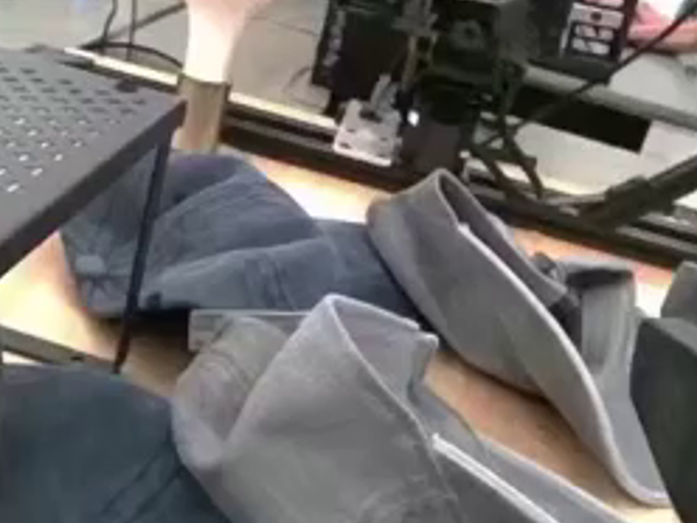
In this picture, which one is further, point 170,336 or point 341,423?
point 170,336

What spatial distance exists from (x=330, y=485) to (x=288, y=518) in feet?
0.06

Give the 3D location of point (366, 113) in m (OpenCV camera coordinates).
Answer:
(0.015, -0.141, 0.869)

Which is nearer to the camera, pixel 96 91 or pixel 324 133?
pixel 96 91

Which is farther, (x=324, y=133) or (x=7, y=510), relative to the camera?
(x=324, y=133)

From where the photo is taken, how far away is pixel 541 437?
18.89 inches

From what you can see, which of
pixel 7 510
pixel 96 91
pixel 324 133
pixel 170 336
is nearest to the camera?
pixel 7 510

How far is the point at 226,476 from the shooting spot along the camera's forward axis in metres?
0.29

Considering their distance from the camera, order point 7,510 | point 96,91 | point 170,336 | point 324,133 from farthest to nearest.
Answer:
point 324,133 > point 170,336 > point 96,91 > point 7,510

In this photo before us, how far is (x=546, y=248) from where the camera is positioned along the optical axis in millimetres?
758

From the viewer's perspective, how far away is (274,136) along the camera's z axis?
79.5 centimetres

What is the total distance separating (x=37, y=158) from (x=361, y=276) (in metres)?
0.23

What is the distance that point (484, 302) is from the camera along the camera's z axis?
474 mm

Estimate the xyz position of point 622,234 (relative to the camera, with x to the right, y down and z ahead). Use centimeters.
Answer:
(22.5, -2.4, 79.6)

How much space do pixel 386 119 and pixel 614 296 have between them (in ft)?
1.27

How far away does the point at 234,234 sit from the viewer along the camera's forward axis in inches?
18.94

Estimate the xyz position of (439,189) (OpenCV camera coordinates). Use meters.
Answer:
(0.047, -0.039, 0.500)

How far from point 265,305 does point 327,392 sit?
0.16 meters

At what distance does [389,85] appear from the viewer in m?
0.86

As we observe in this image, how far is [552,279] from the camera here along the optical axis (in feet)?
1.71

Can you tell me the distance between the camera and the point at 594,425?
0.45m

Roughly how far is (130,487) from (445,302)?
235 millimetres

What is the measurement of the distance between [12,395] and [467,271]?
9.65 inches
